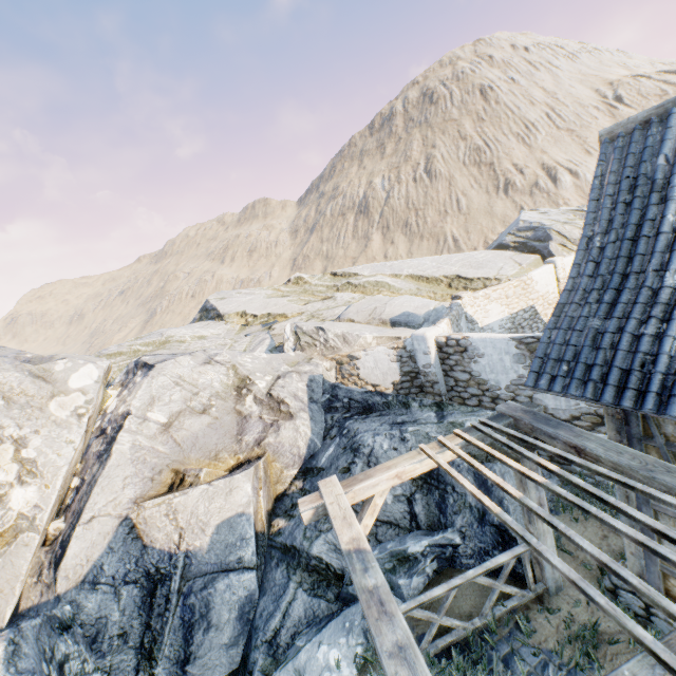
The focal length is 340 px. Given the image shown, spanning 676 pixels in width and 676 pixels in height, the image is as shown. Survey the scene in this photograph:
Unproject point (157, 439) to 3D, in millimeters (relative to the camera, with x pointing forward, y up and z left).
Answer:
(7910, -2385, 4215)

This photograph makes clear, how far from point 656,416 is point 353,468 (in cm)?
519

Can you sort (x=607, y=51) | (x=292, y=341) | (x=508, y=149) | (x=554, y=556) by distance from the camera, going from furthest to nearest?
(x=607, y=51) > (x=508, y=149) > (x=292, y=341) > (x=554, y=556)

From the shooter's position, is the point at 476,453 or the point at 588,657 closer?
the point at 588,657

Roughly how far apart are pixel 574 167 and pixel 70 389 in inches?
2413

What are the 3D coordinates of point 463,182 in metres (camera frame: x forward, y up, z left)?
(56.28, 25.94, -20.84)

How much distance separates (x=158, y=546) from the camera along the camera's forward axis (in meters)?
6.54

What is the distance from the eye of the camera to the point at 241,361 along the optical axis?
1012 centimetres

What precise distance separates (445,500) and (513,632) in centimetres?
211

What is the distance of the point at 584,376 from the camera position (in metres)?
3.97

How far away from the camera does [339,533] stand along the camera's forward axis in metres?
3.41

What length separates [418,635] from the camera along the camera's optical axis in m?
5.18

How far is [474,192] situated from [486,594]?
58.9 m

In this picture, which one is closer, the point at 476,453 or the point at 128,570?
the point at 128,570

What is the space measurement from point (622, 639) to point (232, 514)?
20.6ft

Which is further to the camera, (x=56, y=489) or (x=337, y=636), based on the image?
(x=56, y=489)

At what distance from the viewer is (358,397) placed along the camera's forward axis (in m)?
9.39

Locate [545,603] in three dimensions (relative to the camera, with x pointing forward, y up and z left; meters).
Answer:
(5.10, -4.01, -3.13)

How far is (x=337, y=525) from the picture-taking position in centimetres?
354

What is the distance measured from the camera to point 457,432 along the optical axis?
15.0ft

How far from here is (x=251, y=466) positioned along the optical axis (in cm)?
745

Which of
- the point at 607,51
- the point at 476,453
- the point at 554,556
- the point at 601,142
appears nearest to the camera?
the point at 554,556

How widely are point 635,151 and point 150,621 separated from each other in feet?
34.6
